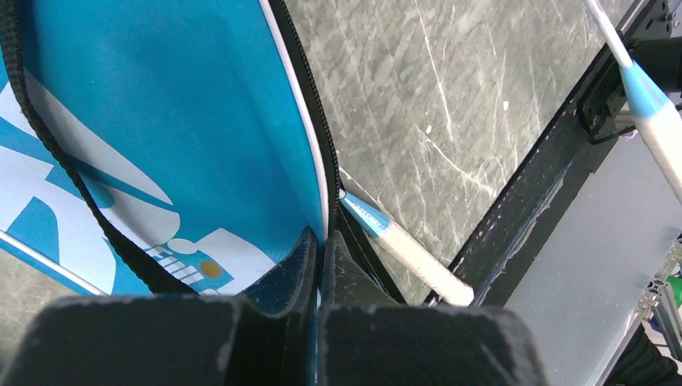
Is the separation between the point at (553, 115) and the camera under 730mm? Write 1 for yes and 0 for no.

1

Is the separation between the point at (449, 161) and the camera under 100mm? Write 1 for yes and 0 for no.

0

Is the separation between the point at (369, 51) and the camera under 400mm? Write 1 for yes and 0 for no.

1

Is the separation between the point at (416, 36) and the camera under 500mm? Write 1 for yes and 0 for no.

1

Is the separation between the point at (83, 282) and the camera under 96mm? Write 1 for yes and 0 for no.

0

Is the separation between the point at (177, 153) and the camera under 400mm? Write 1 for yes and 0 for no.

1

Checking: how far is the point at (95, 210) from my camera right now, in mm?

202

